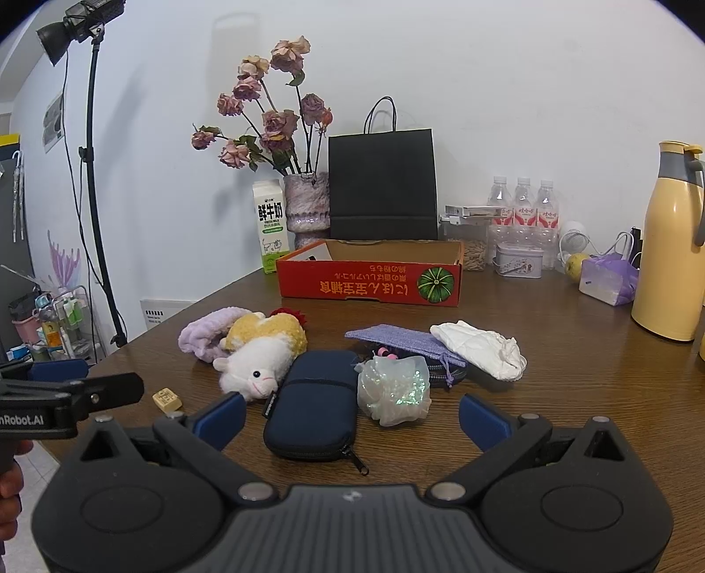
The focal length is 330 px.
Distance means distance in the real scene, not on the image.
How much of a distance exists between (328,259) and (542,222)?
532 mm

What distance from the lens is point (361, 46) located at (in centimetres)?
65.8

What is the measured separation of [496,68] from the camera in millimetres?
590

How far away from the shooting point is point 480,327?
0.437 m

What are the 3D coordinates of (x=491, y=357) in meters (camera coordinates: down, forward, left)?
(0.039, 0.304, -0.137)

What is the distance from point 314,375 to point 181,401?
154mm

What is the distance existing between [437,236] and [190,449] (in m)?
0.706

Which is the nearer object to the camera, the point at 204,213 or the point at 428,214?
the point at 428,214

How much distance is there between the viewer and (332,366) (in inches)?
12.17

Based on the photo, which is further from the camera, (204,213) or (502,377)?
(204,213)

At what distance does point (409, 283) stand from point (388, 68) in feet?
2.016

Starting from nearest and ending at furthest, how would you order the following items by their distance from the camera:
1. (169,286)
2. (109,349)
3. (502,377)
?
(502,377)
(169,286)
(109,349)

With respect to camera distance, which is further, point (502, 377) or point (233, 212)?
point (233, 212)

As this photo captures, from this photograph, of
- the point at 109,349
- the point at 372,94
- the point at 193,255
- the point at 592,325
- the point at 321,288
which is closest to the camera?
the point at 592,325

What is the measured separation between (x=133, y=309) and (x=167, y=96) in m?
0.948

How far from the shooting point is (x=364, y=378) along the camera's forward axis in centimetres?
25.3

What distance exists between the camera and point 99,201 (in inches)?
43.80

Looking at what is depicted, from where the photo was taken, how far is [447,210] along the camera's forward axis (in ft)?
2.413

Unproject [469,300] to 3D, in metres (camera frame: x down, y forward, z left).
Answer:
(-0.030, 0.537, -0.197)

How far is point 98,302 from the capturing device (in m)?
1.363

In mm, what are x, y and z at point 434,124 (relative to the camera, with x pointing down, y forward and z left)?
(-488, 704, -204)

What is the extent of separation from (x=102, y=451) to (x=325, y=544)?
0.221 ft

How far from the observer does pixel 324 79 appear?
72.6 cm
